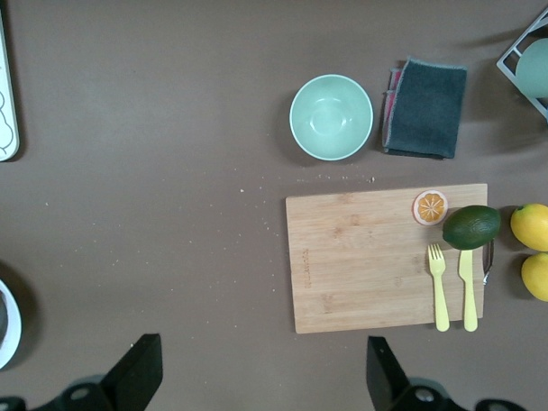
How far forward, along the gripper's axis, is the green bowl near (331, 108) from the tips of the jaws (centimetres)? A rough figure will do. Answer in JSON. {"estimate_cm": 39}
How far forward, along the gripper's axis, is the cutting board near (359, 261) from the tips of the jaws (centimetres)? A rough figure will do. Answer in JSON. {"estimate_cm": 41}
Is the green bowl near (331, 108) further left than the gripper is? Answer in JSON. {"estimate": false}
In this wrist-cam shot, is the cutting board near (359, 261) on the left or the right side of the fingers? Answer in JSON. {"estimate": "right"}
